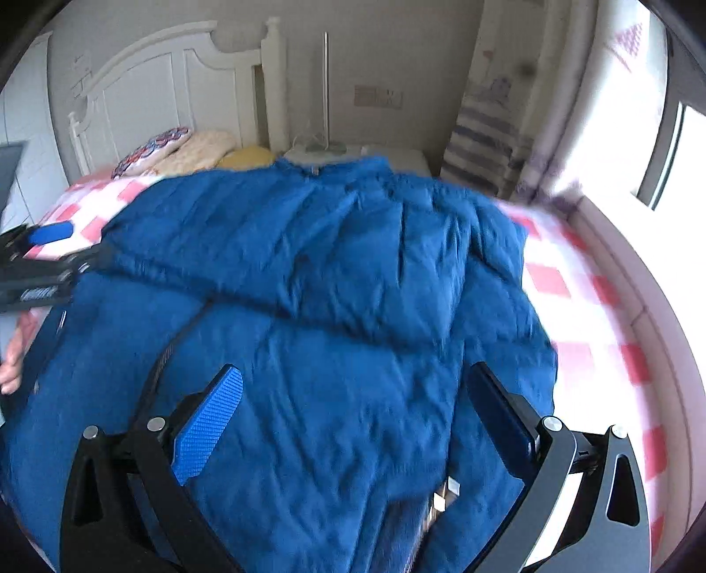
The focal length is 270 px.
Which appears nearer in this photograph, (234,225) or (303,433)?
(303,433)

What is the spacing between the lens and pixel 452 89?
769 mm

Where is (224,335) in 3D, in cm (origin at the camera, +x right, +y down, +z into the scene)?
(-9.3, 3.3, 17.5)

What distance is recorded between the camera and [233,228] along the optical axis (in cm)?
22.3

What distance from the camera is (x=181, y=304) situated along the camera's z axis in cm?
19.4

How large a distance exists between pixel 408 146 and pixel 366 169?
76.0 cm

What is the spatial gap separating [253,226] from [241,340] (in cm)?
10.3

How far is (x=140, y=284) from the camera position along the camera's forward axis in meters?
0.20

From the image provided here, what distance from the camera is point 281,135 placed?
0.93m

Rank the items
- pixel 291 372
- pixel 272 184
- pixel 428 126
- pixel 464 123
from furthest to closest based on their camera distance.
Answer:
pixel 428 126, pixel 464 123, pixel 272 184, pixel 291 372

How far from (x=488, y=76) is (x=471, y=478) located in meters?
0.84

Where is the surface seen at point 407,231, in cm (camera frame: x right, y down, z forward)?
(4.0, -4.5, 20.5)

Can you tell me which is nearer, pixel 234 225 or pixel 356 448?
pixel 356 448

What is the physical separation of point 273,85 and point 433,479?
1.14 m

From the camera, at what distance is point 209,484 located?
0.353 feet

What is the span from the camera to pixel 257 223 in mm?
223

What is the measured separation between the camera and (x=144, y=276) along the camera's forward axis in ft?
0.67
